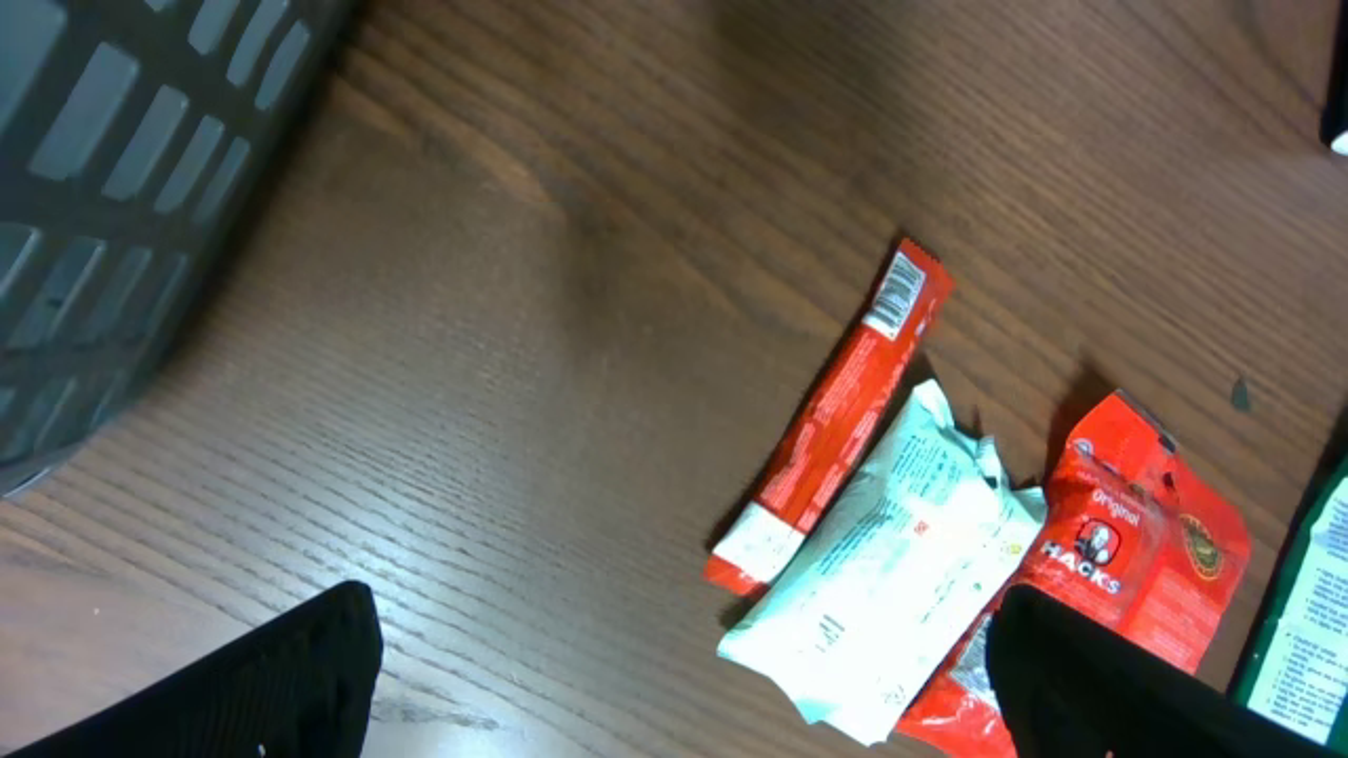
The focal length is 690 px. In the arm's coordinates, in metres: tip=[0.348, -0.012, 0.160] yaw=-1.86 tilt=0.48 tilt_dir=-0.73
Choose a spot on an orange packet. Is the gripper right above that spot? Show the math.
Orange packet: pixel (1140, 554)
Where the gripper would land: (580, 459)
Gap right in the picture ≈ 0.219 m
Gap up in the picture ≈ -0.038 m
Picture right, in the arm's axes = (cos(yaw), sin(yaw)) = (cos(-1.86), sin(-1.86)) = (-0.285, -0.958)
Picture up, in the arm's axes = (-sin(yaw), cos(yaw)) = (0.958, -0.285)
Move = gap right × picture right + gap up × picture up = 0.219 × (-0.285, -0.958) + (-0.038) × (0.958, -0.285) = (-0.099, -0.199) m
New position = tip + move = (0.348, -0.012) + (-0.099, -0.199) = (0.249, -0.211) m
Length of the move = √((-0.099)² + (-0.199)²) = 0.222 m
Lined up (within 0.02 m)? 0.222 ≥ 0.02, so no
